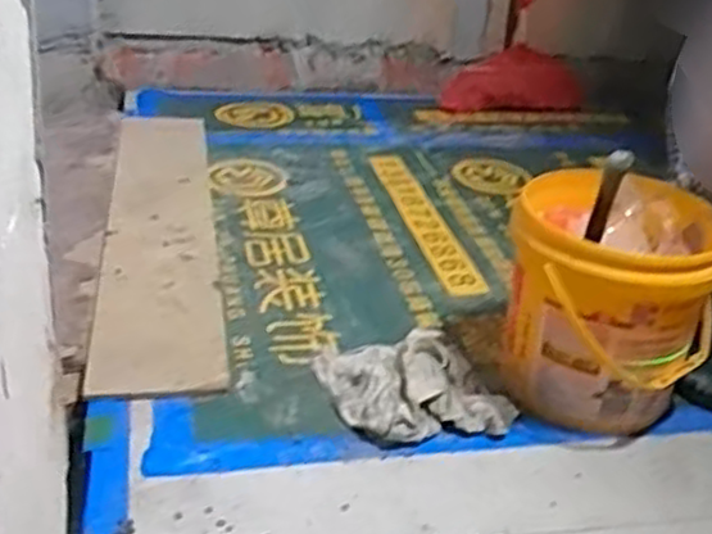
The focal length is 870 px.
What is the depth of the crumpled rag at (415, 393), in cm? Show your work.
Opposite edges: (311, 363), (519, 412)
Actual size ≈ 26.5 cm
Apparent size = √((519 - 311)² + (412 - 363)²) = 214 px
Distance = focal length × actual size / apparent size = 870 × 26.5 / 214 = 107.7 cm
